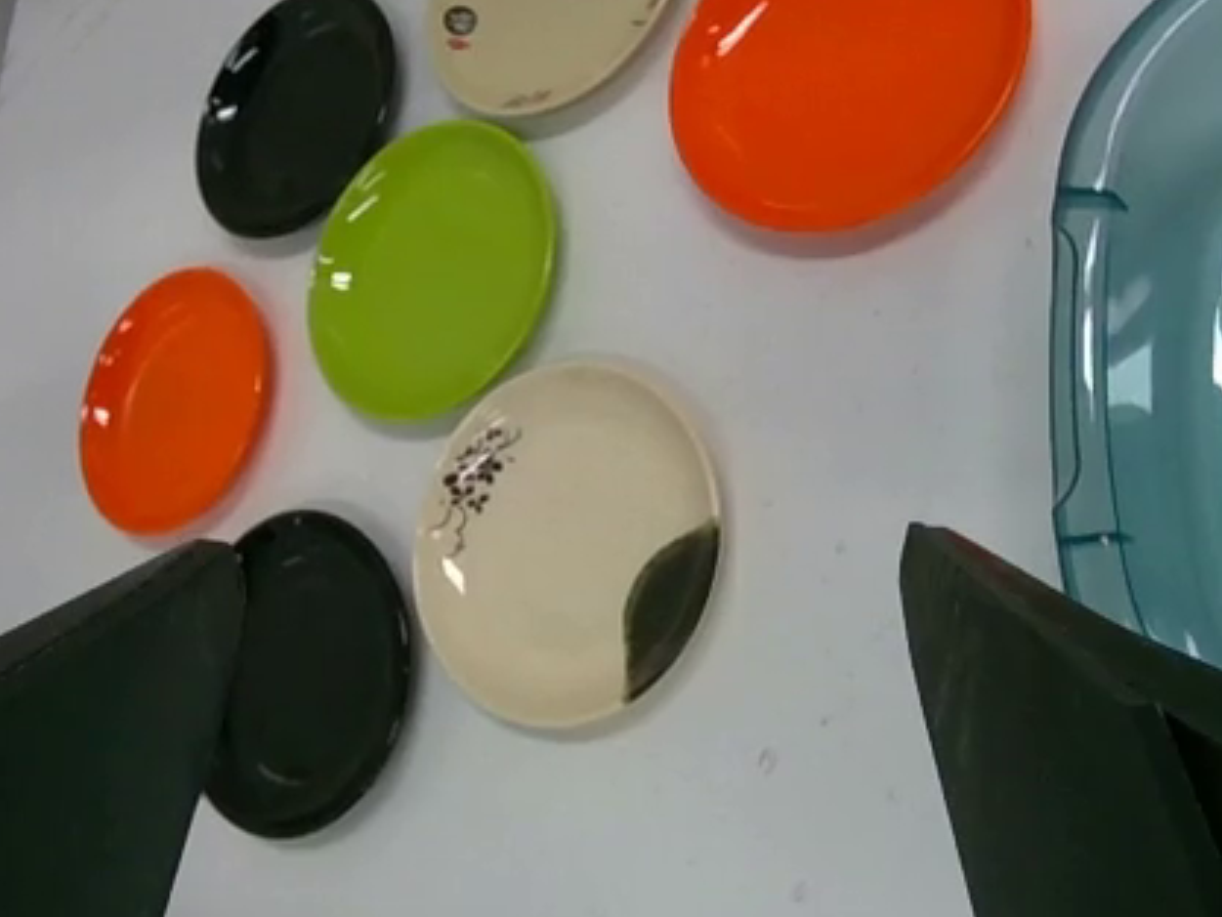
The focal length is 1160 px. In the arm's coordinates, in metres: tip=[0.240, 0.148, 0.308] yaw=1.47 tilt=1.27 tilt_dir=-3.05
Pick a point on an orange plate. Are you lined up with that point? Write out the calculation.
Orange plate: pixel (854, 48)
Spot straight below the gripper: (1058, 710)
Gap right in the picture ~ -0.041 m
Gap up in the picture ~ 0.261 m
Picture right, in the arm's axes = (cos(yaw), sin(yaw)) = (cos(1.47), sin(1.47)) = (0.101, 0.995)
Picture up, in the arm's axes = (-sin(yaw), cos(yaw)) = (-0.995, 0.101)
Move = gap right * picture right + gap up * picture up = -0.041 * (0.101, 0.995) + 0.261 * (-0.995, 0.101) = (-0.264, -0.014) m
Goal = tip + move = (0.240, 0.148) + (-0.264, -0.014) = (-0.024, 0.134) m
Distance to move = sqrt((-0.264)**2 + (-0.014)**2) = 0.264 m
Lined up (within 0.02 m)? 0.264 >= 0.02, so no
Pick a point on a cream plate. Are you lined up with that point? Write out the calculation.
Cream plate: pixel (567, 540)
Spot straight below the gripper: (1058, 710)
Gap right in the picture ~ -0.188 m
Gap up in the picture ~ 0.079 m
Picture right, in the arm's axes = (cos(yaw), sin(yaw)) = (cos(1.47), sin(1.47)) = (0.101, 0.995)
Picture up, in the arm's axes = (-sin(yaw), cos(yaw)) = (-0.995, 0.101)
Move = gap right * picture right + gap up * picture up = -0.188 * (0.101, 0.995) + 0.079 * (-0.995, 0.101) = (-0.098, -0.179) m
Goal = tip + move = (0.240, 0.148) + (-0.098, -0.179) = (0.142, -0.031) m
Distance to move = sqrt((-0.098)**2 + (-0.179)**2) = 0.204 m
Lined up (within 0.02 m)? 0.204 >= 0.02, so no
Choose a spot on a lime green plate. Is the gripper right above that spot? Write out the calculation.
Lime green plate: pixel (432, 282)
Spot straight below the gripper: (1058, 710)
Gap right in the picture ~ -0.260 m
Gap up in the picture ~ 0.214 m
Picture right, in the arm's axes = (cos(yaw), sin(yaw)) = (cos(1.47), sin(1.47)) = (0.101, 0.995)
Picture up, in the arm's axes = (-sin(yaw), cos(yaw)) = (-0.995, 0.101)
Move = gap right * picture right + gap up * picture up = -0.260 * (0.101, 0.995) + 0.214 * (-0.995, 0.101) = (-0.239, -0.237) m
Goal = tip + move = (0.240, 0.148) + (-0.239, -0.237) = (0.001, -0.089) m
Distance to move = sqrt((-0.239)**2 + (-0.237)**2) = 0.337 m
Lined up (within 0.02 m)? 0.337 >= 0.02, so no
